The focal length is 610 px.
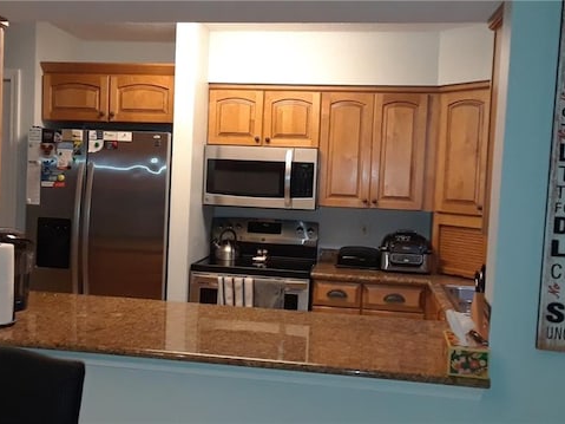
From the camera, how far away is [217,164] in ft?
13.3

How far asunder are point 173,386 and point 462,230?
2.39 meters

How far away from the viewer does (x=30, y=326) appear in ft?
6.89

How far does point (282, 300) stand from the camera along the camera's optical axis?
12.5ft

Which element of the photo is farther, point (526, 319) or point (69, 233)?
point (69, 233)

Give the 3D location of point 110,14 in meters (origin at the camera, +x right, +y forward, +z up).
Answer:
(-0.60, 2.10, 0.69)

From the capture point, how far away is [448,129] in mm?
3863

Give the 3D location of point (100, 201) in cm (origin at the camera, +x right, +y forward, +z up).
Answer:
(-114, 376, 7)

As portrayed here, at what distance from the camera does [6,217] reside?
13.4 feet

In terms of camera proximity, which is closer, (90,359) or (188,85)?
(90,359)

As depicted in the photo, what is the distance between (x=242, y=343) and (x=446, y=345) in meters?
0.66

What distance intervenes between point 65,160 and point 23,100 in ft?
2.11

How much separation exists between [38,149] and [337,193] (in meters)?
1.97

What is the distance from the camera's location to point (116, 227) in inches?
148

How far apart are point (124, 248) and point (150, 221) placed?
238 millimetres

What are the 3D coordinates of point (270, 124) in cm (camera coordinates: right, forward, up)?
(-8, 409, 59)

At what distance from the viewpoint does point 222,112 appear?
411cm

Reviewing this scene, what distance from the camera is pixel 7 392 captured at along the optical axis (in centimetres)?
142

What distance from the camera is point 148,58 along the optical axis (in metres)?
4.44

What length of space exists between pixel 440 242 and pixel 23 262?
2661 mm

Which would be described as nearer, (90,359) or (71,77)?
(90,359)
